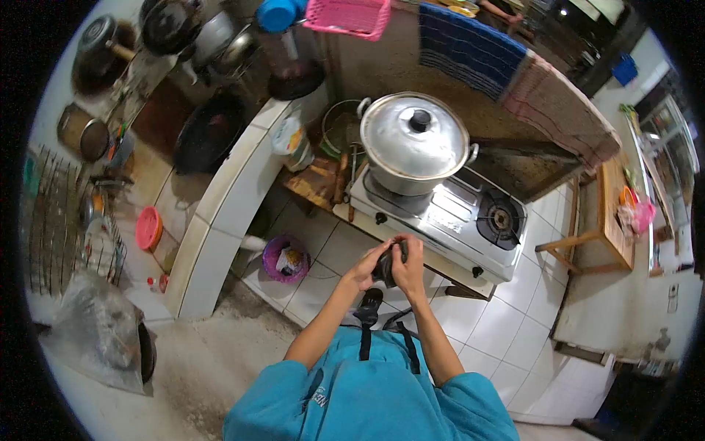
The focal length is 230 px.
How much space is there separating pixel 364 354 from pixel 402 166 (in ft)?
1.544

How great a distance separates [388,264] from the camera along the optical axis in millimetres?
462

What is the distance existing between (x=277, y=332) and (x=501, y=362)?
1.516m

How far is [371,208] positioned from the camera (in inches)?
31.73

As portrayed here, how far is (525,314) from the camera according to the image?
1259mm

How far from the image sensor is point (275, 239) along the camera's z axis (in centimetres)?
124.8

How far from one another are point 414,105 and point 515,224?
588mm

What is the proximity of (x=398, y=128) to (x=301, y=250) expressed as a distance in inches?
39.38

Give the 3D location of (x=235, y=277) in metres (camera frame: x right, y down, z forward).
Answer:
(-0.815, 0.346, 1.233)

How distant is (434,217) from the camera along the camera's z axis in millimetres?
765

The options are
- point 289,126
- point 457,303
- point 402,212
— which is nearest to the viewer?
point 289,126

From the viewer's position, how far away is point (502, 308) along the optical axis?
1272 mm

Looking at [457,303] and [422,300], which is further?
[457,303]

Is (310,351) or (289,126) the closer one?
(310,351)

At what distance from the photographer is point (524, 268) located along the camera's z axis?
4.386ft

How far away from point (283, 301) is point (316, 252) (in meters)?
0.397

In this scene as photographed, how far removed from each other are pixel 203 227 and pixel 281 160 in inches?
16.26

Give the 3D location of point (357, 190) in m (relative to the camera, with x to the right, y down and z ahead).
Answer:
(-0.027, -0.117, 0.801)

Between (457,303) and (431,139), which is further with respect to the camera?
(457,303)

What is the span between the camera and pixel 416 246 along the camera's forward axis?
471mm

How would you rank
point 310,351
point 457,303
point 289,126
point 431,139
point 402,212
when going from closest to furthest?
1. point 310,351
2. point 431,139
3. point 289,126
4. point 402,212
5. point 457,303

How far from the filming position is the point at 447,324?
1271 mm

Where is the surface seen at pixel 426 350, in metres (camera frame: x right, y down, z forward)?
(0.131, 0.269, 0.408)
